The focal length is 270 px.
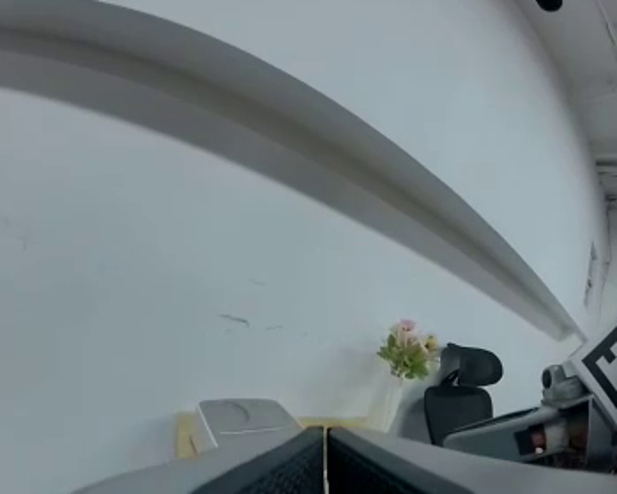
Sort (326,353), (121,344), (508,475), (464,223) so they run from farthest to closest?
(464,223) > (326,353) > (121,344) > (508,475)

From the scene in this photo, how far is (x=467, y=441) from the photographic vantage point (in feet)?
0.530

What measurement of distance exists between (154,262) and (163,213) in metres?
0.113

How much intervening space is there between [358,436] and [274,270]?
610 millimetres

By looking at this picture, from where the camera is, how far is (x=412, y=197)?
2.930 feet

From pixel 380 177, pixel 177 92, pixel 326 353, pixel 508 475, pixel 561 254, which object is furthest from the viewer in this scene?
pixel 561 254

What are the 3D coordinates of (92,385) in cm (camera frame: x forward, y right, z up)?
(47.8, -51.5, -29.6)

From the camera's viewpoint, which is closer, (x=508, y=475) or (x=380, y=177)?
(x=508, y=475)

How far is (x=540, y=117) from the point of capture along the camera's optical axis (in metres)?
1.165

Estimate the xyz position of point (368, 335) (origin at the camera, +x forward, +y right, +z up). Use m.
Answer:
(0.803, 0.192, -0.280)

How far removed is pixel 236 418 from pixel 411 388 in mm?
731

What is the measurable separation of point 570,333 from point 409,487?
331.1cm

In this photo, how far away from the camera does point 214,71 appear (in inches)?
22.78

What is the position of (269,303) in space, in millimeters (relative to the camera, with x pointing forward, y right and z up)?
(672, -101, -144)

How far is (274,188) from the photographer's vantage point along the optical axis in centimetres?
69.3

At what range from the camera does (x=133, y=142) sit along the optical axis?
558 millimetres

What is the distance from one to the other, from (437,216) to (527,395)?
184.3 cm

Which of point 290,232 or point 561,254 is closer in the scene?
point 290,232

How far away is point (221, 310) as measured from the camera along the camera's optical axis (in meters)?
0.621

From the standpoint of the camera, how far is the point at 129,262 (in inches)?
21.39

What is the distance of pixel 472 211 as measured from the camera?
0.821 m

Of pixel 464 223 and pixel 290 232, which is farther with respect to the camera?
pixel 464 223

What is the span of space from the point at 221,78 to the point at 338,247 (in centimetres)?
52.6
